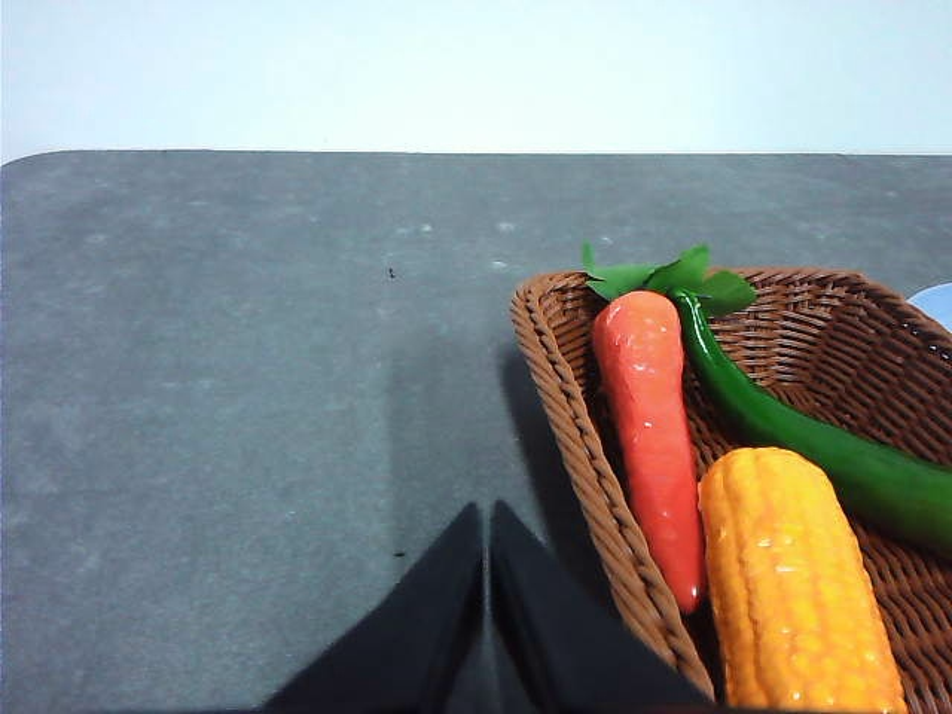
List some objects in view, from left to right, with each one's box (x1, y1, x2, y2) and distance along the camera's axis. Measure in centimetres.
1. brown wicker basket: [512, 268, 952, 713]; 34.8 cm
2. red carrot: [592, 290, 704, 613]; 29.2 cm
3. yellow corn cob: [699, 448, 906, 713]; 18.7 cm

